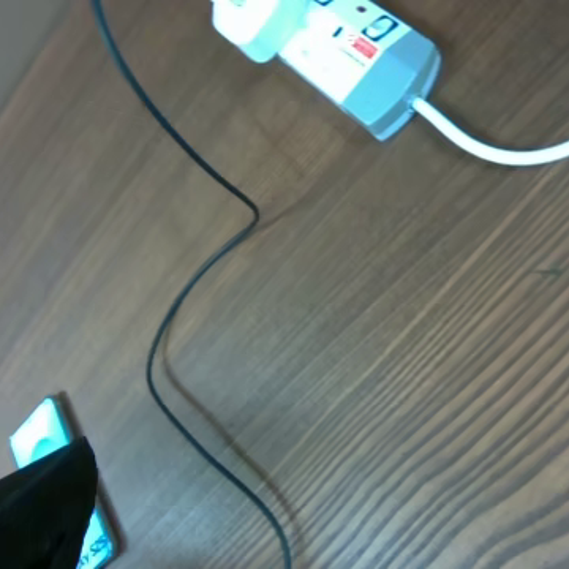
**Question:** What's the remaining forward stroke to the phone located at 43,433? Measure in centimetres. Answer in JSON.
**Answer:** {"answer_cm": 26.5}

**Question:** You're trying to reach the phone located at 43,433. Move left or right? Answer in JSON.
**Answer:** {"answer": "left"}

